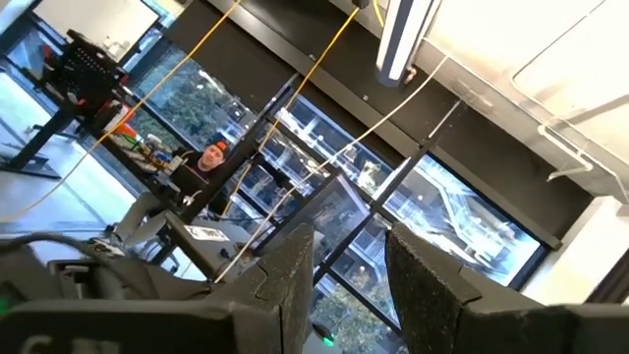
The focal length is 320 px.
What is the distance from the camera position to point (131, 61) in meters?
3.617

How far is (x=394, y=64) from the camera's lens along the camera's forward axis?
6.934ft

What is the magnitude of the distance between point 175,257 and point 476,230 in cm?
294.2

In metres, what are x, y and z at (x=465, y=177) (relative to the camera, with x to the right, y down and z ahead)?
(1.534, -0.028, 3.288)

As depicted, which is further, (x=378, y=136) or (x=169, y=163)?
(x=378, y=136)

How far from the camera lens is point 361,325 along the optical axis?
130.64 inches

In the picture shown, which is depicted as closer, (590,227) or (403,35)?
(403,35)

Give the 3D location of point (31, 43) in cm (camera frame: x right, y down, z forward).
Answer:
(-309.2, -147.7, 341.2)

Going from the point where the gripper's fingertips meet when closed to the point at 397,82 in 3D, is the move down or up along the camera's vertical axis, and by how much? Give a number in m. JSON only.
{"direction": "up", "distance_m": 0.740}

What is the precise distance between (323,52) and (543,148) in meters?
2.453

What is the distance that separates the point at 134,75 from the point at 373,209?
314.7cm

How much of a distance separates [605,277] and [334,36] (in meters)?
3.401

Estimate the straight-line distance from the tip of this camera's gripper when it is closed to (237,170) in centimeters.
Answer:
110.5

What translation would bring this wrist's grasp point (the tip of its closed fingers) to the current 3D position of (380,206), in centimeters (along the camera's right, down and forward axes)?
(67.3, 25.9, 332.7)

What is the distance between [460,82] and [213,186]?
9.555ft

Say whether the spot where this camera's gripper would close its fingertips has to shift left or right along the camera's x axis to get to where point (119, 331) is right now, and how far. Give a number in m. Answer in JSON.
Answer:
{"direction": "left", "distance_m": 0.033}

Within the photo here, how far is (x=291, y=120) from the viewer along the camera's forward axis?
11.655ft

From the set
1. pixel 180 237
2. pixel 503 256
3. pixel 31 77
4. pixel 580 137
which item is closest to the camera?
pixel 180 237

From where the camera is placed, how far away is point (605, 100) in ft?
7.319

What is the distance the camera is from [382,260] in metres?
3.393

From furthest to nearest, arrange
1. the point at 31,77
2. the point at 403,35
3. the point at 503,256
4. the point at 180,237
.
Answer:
the point at 503,256 → the point at 31,77 → the point at 403,35 → the point at 180,237

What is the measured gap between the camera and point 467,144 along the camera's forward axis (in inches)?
131.02

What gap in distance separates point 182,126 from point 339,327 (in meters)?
2.803

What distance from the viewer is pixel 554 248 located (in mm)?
3103

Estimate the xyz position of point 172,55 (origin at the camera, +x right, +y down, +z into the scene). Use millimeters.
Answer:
(-1671, -1436, 3638)

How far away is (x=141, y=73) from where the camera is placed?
3642 mm

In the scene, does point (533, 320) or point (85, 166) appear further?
point (85, 166)
